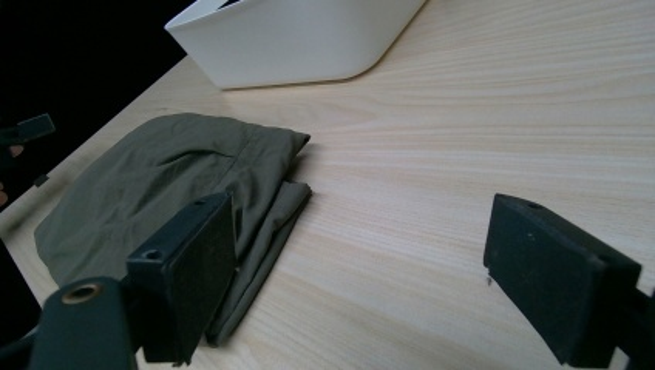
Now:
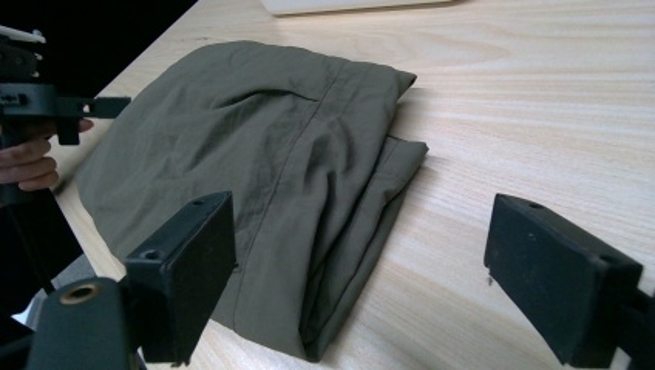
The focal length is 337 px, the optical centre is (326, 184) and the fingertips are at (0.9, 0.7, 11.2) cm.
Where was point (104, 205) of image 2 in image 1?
[59, 252]
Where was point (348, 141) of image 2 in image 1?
[253, 185]
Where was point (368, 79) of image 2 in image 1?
[272, 139]
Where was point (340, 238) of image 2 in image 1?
[245, 255]
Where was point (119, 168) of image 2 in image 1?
[75, 219]
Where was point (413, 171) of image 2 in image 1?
[298, 204]
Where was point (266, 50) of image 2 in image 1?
[201, 120]
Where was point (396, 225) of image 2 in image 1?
[286, 245]
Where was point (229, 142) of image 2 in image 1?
[165, 191]
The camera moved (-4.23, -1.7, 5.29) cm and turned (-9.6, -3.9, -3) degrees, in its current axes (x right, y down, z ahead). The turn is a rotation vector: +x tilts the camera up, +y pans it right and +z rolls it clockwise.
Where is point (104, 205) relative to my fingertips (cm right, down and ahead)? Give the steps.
Same point in image 1: (59, 252)
Lens distortion: small
Corrected for the turn = (59, 252) rotated by (9.6, 3.9, 3) degrees = (97, 180)
Parallax in y = 180 - 205 = -25 px
Pixels from centre = 180 - 184 = -4 px
Depth = (focal length * move down - pixels from centre * move ahead) / parallax = (337 * (-1.7) - (-4) * 5.29) / (-25) = (-572.9 - (-21.16)) / (-25) = -551.74 / (-25) = 22.1 cm
Right of the camera: about -14.8 cm
Down from the camera: about 1.4 cm
From the fingertips = (right, down, depth) - fingertips = (-14.8, 1.4, 22.1) - (0.9, 0.7, 11.2) = (-15.7, 0.7, 10.9) cm
Is that point where the fingertips would close? no
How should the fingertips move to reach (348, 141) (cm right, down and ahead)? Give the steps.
Same point in image 1: (253, 185)
Lens distortion: small
Corrected for the turn = (253, 185) rotated by (9.6, 3.9, 3) degrees = (277, 125)
Parallax in x = 277 - 348 = -71 px
Pixels from centre = 277 - 326 = -49 px
Depth = (focal length * move right - pixels from centre * move ahead) / parallax = (337 * (-4.23) - (-49) * 5.29) / (-71) = (-1425.51 - (-259.21)) / (-71) = -1166.3 / (-71) = 16.4 cm
Right of the camera = (x - centre x) * depth / focal length = (348 - 326) * 16.4 / 337 = 1.1 cm
Down from the camera = (y - centre y) * depth / focal length = (141 - 184) * 16.4 / 337 = -2.1 cm
From the fingertips = (right, down, depth) - fingertips = (1.1, -2.1, 16.4) - (0.9, 0.7, 11.2) = (0.2, -2.8, 5.2) cm
Is that point where the fingertips would close? no
